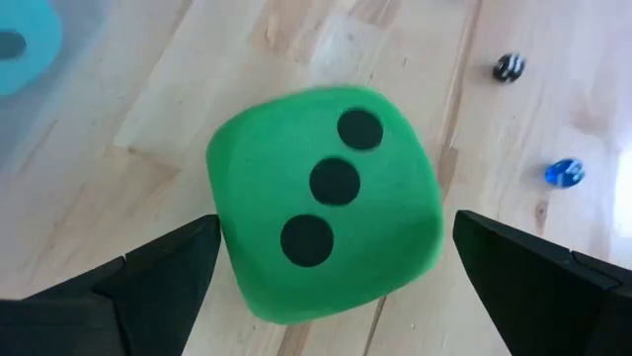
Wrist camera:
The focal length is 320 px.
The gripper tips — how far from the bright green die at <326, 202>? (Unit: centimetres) 1.2 centimetres
